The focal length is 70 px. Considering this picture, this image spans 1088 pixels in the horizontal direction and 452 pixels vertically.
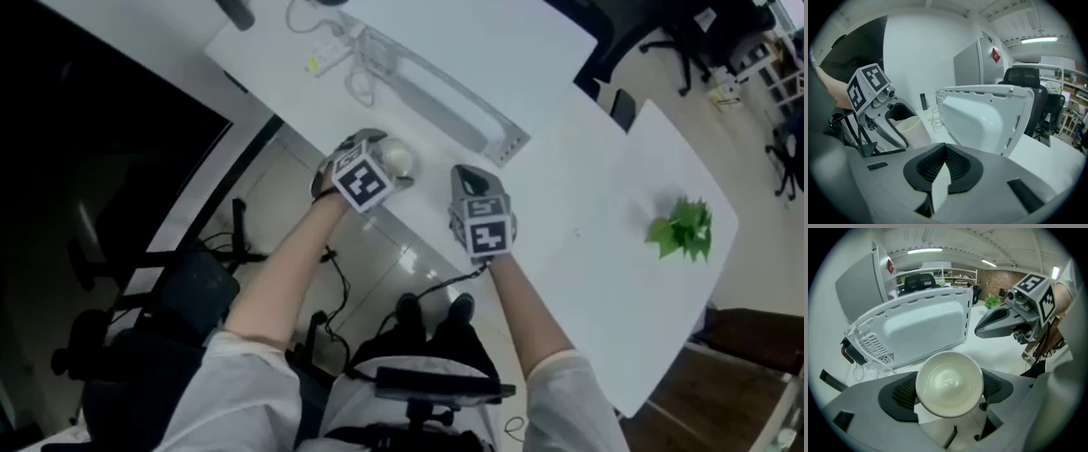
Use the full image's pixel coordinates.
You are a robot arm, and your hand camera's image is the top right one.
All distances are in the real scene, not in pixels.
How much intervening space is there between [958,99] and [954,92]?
3.4 cm

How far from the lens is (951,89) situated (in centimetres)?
24.3

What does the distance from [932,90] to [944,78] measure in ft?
0.82

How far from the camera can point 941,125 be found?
0.47 m

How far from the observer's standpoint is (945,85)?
0.97 metres

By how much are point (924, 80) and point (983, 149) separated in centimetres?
95.9

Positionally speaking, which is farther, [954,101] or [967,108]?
[954,101]

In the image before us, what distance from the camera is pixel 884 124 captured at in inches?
3.93

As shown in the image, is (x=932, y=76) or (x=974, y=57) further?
(x=932, y=76)

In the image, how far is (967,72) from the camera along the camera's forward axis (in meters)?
0.71

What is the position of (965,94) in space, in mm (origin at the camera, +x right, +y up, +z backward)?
(57, 47, -180)

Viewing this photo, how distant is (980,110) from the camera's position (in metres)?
0.13

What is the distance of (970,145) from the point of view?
172 mm

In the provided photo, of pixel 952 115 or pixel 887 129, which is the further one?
pixel 952 115

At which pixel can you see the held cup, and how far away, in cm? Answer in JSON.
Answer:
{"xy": [911, 129], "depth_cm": 13.1}

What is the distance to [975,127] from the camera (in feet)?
0.44

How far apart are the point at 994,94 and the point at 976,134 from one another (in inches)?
3.67

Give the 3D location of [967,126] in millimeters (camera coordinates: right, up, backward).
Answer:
(57, -38, -161)
